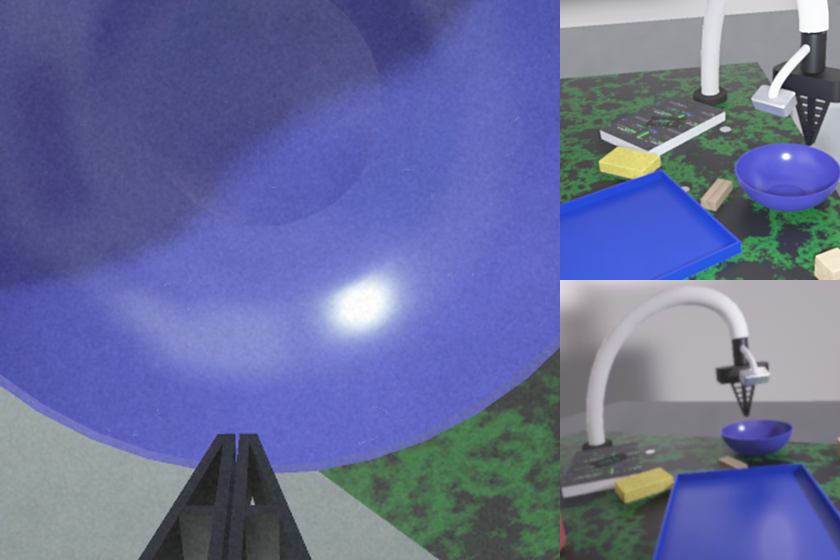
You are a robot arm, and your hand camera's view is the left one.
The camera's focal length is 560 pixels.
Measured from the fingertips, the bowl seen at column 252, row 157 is 93 millimetres away.
